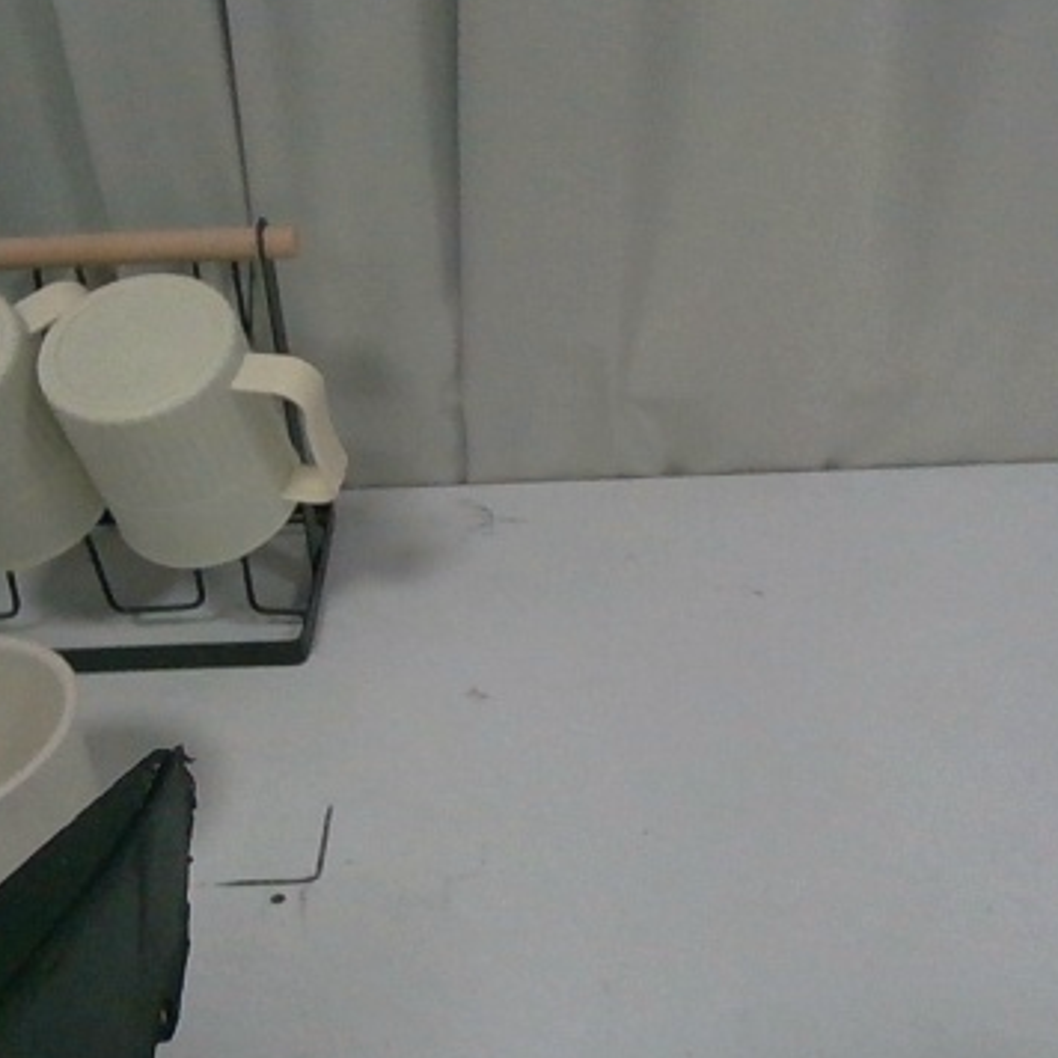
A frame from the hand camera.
Question: How wide is the cup at column 156, row 387, for grasping purposes?
Answer: Around 87 mm.

Question: Distance of the cup at column 156, row 387 from the lens?
Answer: Around 427 mm.

